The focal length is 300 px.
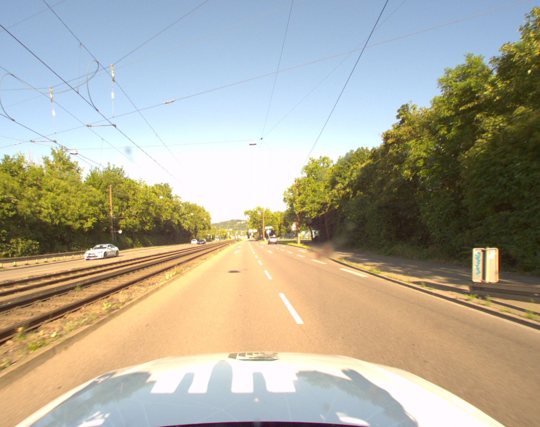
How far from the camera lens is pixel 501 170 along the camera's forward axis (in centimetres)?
1061

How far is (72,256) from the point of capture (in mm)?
30589

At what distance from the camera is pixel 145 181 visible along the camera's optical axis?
68.5m

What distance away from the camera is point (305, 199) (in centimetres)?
4966

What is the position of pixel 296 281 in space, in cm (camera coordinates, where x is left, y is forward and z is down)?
(-85, 1003, 225)

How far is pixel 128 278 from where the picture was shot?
35.6 feet

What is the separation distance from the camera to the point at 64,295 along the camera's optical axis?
759cm

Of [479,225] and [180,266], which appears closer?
[479,225]

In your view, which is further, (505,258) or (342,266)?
(342,266)

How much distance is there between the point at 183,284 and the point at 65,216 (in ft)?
122

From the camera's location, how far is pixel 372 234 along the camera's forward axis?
24.6 m

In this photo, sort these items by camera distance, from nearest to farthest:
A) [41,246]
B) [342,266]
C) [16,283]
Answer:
[16,283] < [342,266] < [41,246]

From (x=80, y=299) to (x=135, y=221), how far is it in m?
60.9

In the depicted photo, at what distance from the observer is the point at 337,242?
1607 inches

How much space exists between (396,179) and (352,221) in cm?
767

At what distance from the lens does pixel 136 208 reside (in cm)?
6272

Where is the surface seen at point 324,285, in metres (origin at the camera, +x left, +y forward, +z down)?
(-1.59, 9.10, 2.15)

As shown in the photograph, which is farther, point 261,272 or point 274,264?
point 274,264

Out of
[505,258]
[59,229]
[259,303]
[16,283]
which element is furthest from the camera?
[59,229]

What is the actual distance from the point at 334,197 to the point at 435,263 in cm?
2964

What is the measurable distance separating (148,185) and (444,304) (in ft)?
264

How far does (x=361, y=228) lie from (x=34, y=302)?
2436 centimetres

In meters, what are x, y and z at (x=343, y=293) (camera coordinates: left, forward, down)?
(-1.87, 7.89, 2.05)
